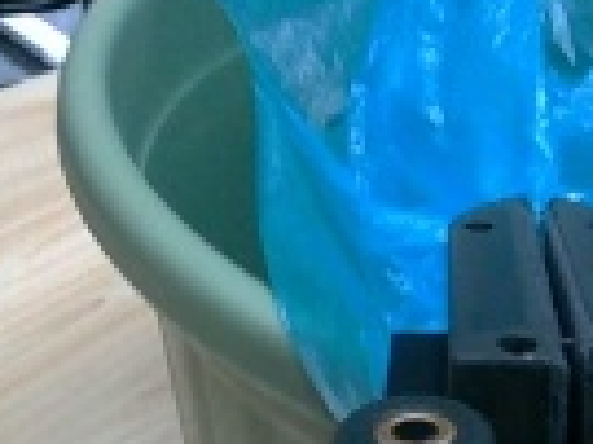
### Need depth of pixel (169,239) from the camera.
About 142 mm.

### Under 200 mm from the camera, pixel (59,419)? Return a boolean.
False

### Estimate the real-world distance between pixel (169,239) and pixel (59,419).
About 254 mm.

### When you look at this photo, can you tell me which of the two, pixel (24,138) or pixel (419,411), is positioned farther away from the camera that took it?
Pixel (24,138).

### How far off is pixel (314,371) from whoever took this picture?
About 110 mm.

### Work out whether pixel (533,406) or pixel (32,349) is the more distant one.
Pixel (32,349).

### Straight-line distance, pixel (24,138) to pixel (533,406)?
About 491 mm.

